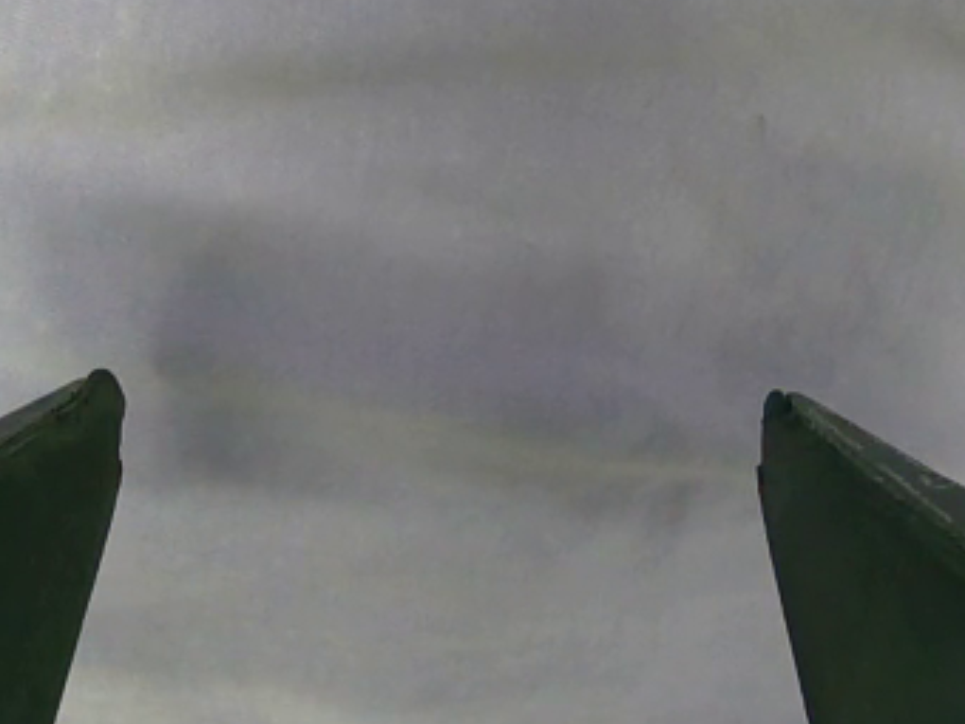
how far is the cloth near (475, 38) away from the gripper tips
Use cm.
5.2
